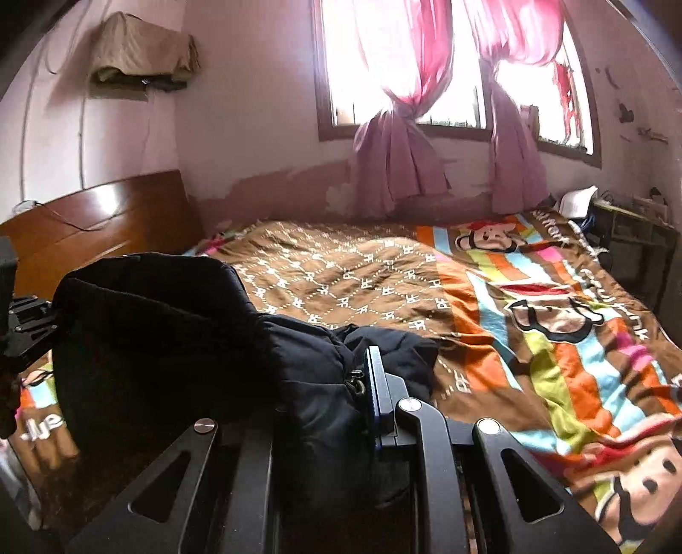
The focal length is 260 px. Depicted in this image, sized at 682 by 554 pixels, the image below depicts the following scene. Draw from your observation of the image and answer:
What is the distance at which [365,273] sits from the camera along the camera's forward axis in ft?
2.14

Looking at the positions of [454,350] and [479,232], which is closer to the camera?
[454,350]

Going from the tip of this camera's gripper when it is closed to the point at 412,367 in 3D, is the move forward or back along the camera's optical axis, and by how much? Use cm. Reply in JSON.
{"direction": "forward", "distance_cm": 16.3}

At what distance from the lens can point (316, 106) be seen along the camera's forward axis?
1108 millimetres

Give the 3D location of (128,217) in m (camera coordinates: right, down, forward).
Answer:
(-1.009, -0.330, 0.897)

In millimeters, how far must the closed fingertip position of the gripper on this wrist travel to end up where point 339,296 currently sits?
487

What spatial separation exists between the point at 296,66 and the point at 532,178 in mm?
1360

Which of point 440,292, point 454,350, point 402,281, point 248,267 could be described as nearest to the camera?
point 454,350

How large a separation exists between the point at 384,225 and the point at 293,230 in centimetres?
40.4

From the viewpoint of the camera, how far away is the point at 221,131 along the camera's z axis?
1206 millimetres

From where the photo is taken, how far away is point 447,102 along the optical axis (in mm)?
1042

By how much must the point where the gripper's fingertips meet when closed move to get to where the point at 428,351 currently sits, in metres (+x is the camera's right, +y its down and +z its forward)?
(0.110, 0.046, 0.191)

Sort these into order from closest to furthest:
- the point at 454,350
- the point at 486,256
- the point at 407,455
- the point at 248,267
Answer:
the point at 407,455
the point at 454,350
the point at 248,267
the point at 486,256

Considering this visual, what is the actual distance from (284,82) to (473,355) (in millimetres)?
1478

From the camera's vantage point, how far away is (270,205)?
4.500 feet

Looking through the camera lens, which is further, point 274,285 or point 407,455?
point 274,285

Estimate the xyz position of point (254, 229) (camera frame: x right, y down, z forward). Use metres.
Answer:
(-0.383, -0.252, 1.078)

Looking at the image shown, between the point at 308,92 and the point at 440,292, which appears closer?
the point at 440,292

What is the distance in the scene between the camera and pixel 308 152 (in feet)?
4.01

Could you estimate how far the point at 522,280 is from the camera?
0.67 meters

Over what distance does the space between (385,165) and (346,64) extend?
0.62m

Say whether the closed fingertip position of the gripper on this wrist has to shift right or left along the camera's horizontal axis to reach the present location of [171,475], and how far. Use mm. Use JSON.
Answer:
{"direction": "left", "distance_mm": 46}

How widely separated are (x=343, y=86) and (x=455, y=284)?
3.869ft

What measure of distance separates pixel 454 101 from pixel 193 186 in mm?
1588

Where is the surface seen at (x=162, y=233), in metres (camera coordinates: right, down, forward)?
(-0.958, -0.287, 1.142)

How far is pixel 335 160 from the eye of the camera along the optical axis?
1221 mm

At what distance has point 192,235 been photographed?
1.39 meters
